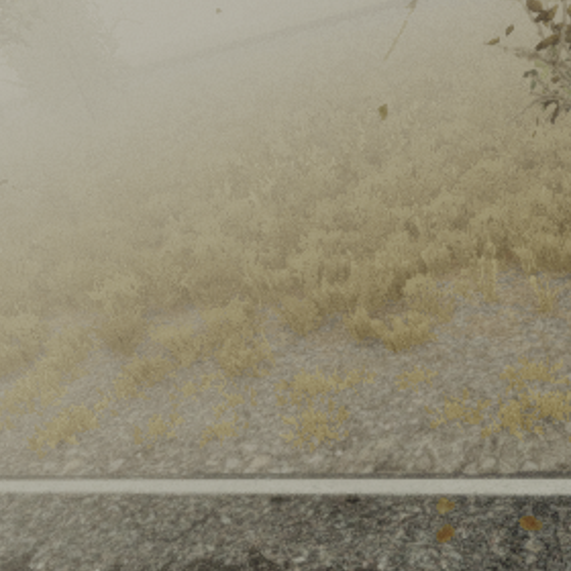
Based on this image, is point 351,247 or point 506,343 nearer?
point 506,343

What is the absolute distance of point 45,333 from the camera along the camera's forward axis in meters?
9.68

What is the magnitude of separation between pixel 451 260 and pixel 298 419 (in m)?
3.39

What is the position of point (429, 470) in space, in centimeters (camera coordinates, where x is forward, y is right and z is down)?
(462, 107, 138)

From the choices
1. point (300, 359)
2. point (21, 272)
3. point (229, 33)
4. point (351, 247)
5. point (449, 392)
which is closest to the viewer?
point (449, 392)

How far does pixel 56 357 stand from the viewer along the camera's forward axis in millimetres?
8322

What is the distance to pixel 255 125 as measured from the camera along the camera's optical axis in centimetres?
1628

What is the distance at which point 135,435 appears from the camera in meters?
6.24

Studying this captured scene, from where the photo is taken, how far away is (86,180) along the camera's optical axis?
16596 millimetres

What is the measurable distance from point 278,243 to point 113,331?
107 inches

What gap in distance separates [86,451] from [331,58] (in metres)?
19.9

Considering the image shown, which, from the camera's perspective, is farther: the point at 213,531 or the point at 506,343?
the point at 506,343

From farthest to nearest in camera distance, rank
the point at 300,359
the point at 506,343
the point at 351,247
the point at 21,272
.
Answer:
the point at 21,272, the point at 351,247, the point at 300,359, the point at 506,343

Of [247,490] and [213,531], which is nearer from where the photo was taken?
[213,531]

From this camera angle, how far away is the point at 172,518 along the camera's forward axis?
4908 millimetres

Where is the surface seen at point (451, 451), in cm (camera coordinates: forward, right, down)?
(474, 127, 127)

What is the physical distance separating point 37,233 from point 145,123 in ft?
30.7

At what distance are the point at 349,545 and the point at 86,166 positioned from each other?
15.6m

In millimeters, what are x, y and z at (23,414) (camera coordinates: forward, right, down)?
(7660, -2844, 1494)

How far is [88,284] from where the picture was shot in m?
9.84

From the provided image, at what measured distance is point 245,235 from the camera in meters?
10.8

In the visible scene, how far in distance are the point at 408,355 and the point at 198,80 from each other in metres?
23.9
